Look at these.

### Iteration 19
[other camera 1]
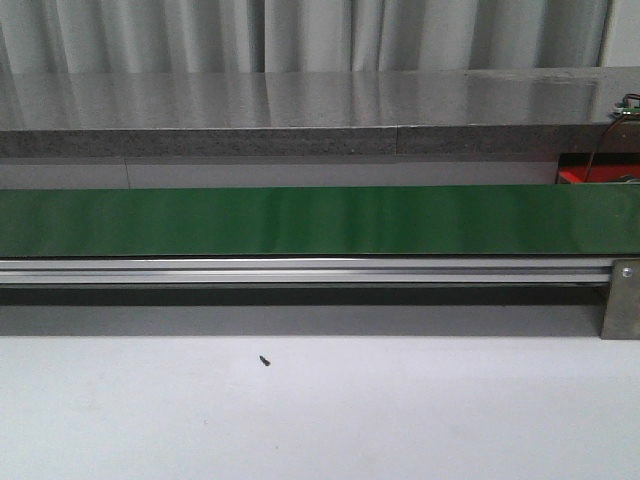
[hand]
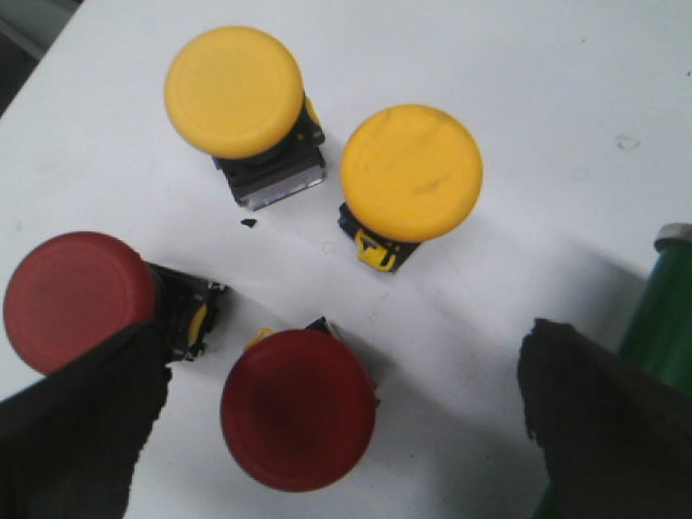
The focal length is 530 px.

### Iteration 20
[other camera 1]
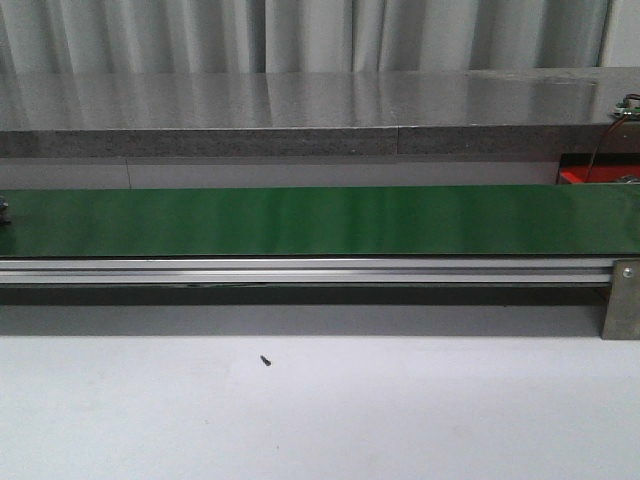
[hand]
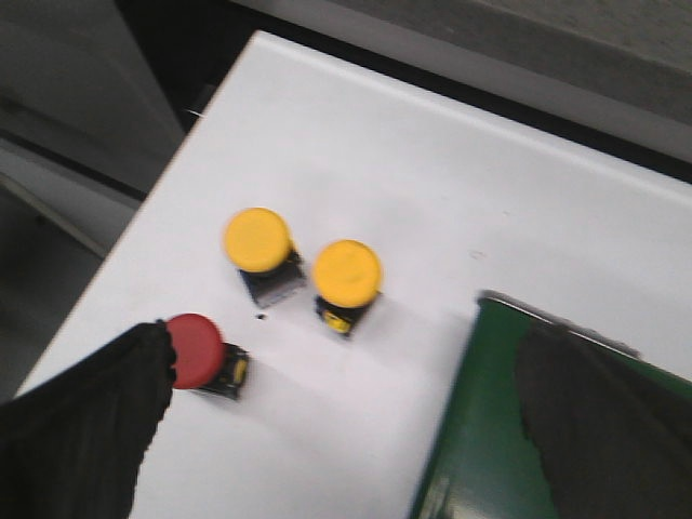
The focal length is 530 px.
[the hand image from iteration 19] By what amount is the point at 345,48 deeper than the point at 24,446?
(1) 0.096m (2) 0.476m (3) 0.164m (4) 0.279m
3
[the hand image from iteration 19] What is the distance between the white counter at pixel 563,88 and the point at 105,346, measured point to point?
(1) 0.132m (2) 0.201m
2
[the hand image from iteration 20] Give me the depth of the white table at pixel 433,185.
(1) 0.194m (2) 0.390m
2
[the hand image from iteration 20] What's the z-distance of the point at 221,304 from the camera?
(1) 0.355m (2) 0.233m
1
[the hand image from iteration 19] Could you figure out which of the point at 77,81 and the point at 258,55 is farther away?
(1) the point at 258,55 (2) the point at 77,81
2
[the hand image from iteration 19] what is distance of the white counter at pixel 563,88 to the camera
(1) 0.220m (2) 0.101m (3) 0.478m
1
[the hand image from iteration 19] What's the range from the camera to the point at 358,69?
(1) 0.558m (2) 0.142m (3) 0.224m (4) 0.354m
3
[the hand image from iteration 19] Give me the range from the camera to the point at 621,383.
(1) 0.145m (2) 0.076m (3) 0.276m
2
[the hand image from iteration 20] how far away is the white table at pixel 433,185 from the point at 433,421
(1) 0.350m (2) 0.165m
2
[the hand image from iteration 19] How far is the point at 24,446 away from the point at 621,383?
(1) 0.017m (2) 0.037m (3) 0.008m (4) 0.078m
4
